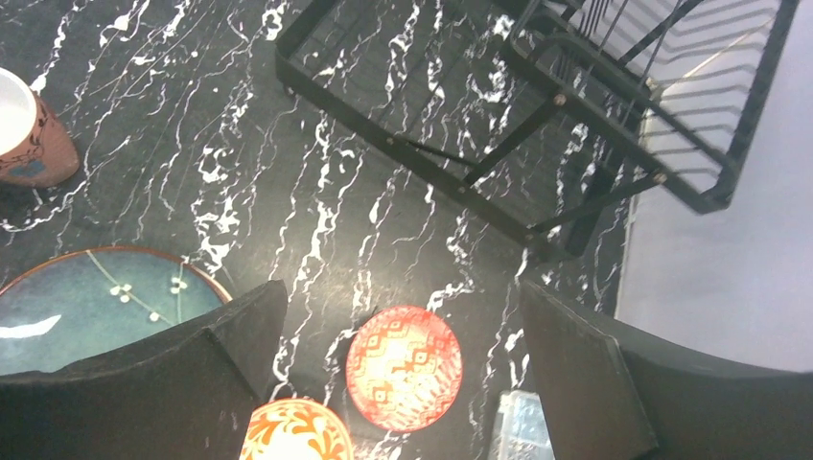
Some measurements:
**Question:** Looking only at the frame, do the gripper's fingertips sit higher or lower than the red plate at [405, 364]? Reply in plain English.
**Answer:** The gripper's fingertips are higher in the frame.

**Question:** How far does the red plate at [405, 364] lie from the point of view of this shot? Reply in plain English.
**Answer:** Looks like 0.441 m.

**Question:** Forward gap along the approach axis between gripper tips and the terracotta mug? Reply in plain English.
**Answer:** Roughly 0.191 m ahead of the tips.

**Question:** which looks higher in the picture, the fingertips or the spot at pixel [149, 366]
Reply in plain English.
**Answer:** The fingertips are higher in the picture.

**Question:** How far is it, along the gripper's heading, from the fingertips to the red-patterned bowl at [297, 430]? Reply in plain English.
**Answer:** The red-patterned bowl at [297, 430] is 0.032 m ahead.

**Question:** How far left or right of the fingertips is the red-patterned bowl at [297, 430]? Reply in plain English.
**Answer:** It's 0.100 m left.

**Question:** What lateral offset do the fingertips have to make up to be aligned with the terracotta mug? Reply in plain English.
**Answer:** Just about 0.294 m left.

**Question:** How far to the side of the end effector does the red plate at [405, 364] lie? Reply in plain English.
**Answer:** Maybe 0.007 m right.

